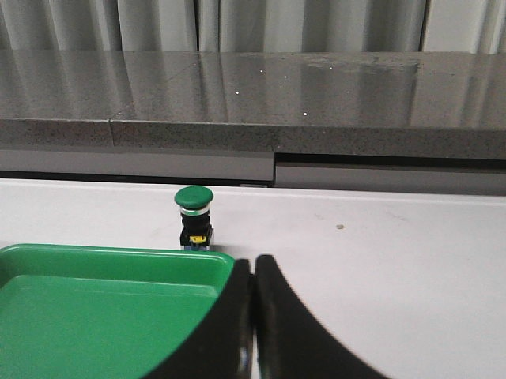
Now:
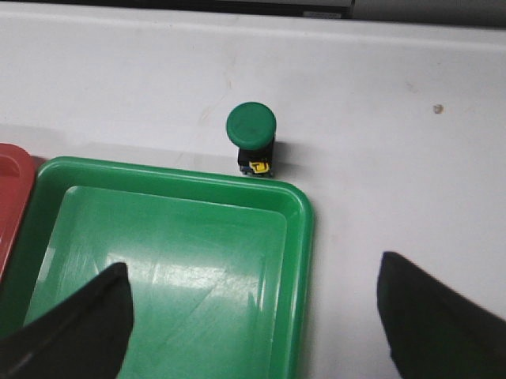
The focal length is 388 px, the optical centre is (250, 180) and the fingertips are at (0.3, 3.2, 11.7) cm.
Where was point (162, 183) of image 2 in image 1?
[103, 262]
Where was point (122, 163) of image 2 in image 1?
[71, 245]
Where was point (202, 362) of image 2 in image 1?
out of view
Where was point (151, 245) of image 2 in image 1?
[80, 314]
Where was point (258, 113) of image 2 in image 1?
[200, 190]
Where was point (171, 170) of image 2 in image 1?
[113, 248]
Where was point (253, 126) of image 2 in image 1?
[195, 194]
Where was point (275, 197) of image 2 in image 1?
[208, 266]
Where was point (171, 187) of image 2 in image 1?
[113, 265]
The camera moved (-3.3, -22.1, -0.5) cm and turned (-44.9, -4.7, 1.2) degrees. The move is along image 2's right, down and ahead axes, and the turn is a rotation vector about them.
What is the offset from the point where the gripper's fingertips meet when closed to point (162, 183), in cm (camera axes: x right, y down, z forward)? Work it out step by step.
Match in image 1: (103, 262)
Lens distortion: small
Corrected for the turn = (103, 262) rotated by (44.9, 4.7, -1.2) degrees = (118, -66)
Disparity in y = -66 − 183 = -249 px
Pixels from centre = -66 − 180 = -246 px
Depth = (focal length × move down − pixels from centre × move ahead) / disparity = (388 × (-22.1) − (-246) × (-0.5)) / (-249) = (-8574.8 − 123) / (-249) = -8697.8 / (-249) = 34.9 cm
Right of the camera = (x − centre x) × depth / focal length = (162 − 250) × 34.9 / 388 = -7.9 cm
Down from the camera = (y − centre y) × depth / focal length = (183 − 180) × 34.9 / 388 = 0.3 cm
Offset = (right, down, depth) − fingertips = (-7.9, 0.3, 34.9) − (0.3, 3.2, 11.7) = (-8.2, -2.9, 23.2) cm
Between the fingers? no
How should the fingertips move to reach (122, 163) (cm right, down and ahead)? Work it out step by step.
Match in image 1: (71, 245)
Lens distortion: small
Corrected for the turn = (71, 245) rotated by (44.9, 4.7, -1.2) degrees = (76, -87)
Disparity in y = -87 − 163 = -250 px
Pixels from centre = -87 − 180 = -267 px
Depth = (focal length × move down − pixels from centre × move ahead) / disparity = (388 × (-22.1) − (-267) × (-0.5)) / (-250) = (-8574.8 − 133.5) / (-250) = -8708.3 / (-250) = 34.8 cm
Right of the camera = (x − centre x) × depth / focal length = (122 − 250) × 34.8 / 388 = -11.5 cm
Down from the camera = (y − centre y) × depth / focal length = (163 − 180) × 34.8 / 388 = -1.5 cm
Offset = (right, down, depth) − fingertips = (-11.5, -1.5, 34.8) − (0.3, 3.2, 11.7) = (-11.8, -4.7, 23.1) cm
Between the fingers? no
